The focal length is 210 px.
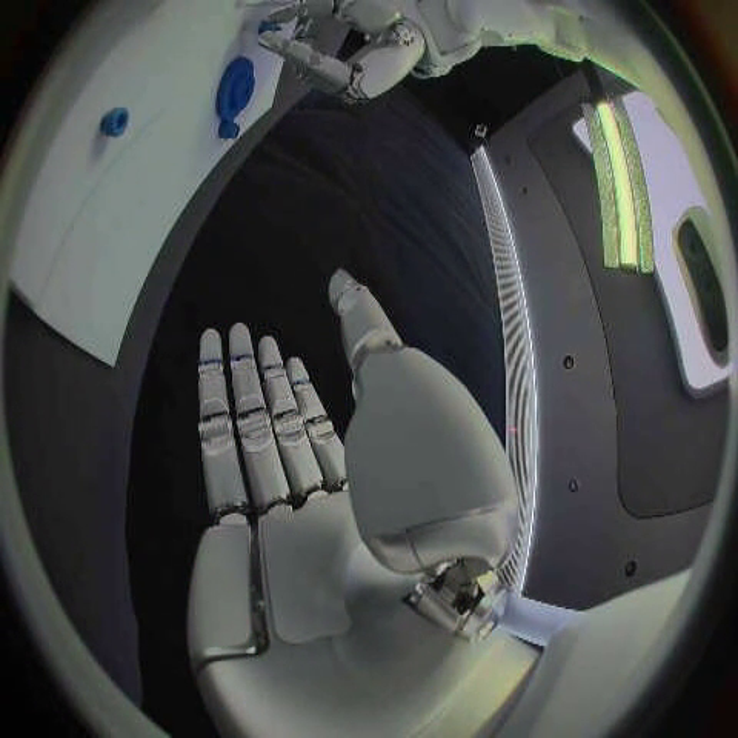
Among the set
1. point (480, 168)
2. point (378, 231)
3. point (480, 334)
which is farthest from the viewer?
point (480, 168)

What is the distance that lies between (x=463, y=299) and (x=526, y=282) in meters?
0.733

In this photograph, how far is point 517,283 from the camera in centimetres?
138.7

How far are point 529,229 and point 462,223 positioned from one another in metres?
0.672

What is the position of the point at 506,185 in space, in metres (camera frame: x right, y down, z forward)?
(1.450, -1.494, 1.482)

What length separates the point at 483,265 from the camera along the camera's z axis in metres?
1.445

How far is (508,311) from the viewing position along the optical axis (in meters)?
1.434

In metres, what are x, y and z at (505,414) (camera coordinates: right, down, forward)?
(1.067, 0.280, 1.332)

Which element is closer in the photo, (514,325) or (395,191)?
(395,191)

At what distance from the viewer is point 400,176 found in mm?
1076

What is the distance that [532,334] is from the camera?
1.265 metres

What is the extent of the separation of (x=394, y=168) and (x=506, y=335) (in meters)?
1.303

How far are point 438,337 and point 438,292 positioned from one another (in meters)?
0.217

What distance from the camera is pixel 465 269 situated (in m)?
1.271

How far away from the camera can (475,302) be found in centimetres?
128.6

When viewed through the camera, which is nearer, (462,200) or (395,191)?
(395,191)

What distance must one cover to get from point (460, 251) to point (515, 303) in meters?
0.615

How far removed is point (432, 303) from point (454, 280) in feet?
0.967

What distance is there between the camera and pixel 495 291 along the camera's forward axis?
149.5 cm

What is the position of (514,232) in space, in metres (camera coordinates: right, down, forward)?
(1.370, -0.990, 1.431)

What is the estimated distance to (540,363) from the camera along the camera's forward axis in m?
1.194

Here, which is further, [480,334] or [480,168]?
[480,168]

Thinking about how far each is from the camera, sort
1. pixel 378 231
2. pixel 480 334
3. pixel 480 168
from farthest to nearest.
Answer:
pixel 480 168, pixel 480 334, pixel 378 231
